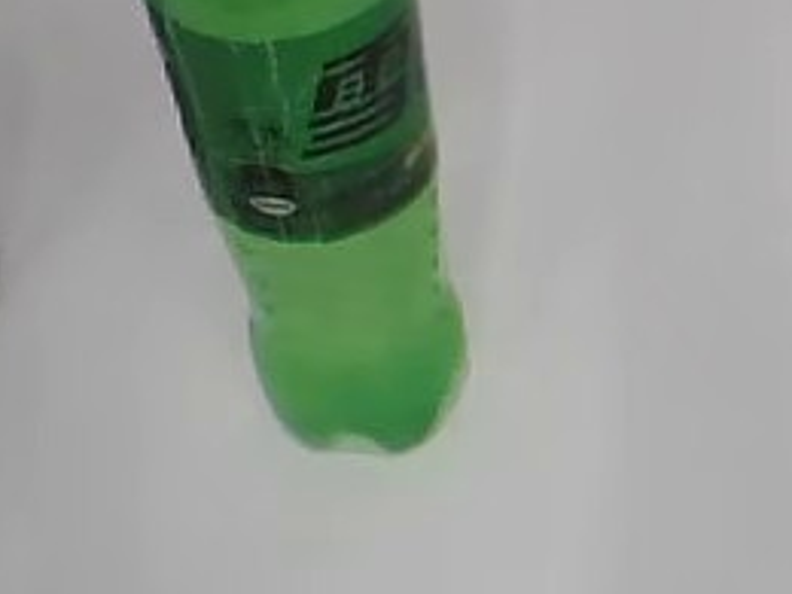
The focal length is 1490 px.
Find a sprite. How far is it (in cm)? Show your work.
Position in the image: (300, 129)
Edge pixels: (186, 133), (427, 99)
Size in the image = sqrt((427 - 186)**2 + (133 - 99)**2) = 243 px
Actual size ~ 5.5 cm
Depth = focal length * actual size / size in the image = 1490 * 5.5 / 243 = 33.7 cm
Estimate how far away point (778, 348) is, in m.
0.437
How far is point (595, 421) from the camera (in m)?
0.424
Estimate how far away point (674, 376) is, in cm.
43.2
